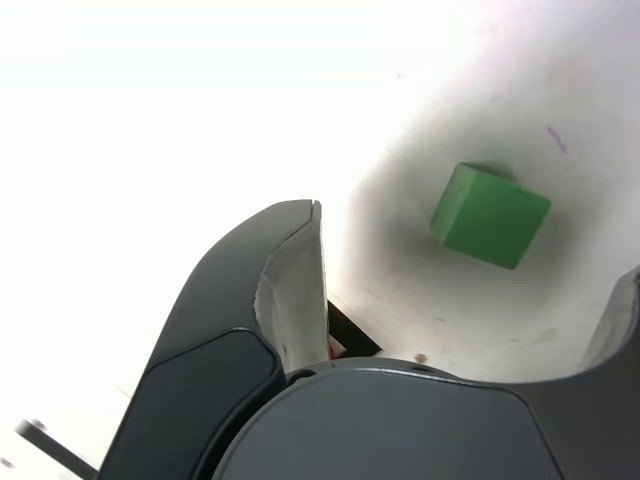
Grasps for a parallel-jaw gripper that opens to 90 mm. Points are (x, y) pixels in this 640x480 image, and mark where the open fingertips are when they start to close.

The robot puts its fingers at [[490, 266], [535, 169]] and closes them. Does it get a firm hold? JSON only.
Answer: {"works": true}

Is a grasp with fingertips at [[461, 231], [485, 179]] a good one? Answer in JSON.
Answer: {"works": false, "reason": "too_narrow"}

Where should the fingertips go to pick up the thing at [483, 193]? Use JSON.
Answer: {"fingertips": [[411, 182], [543, 240]]}

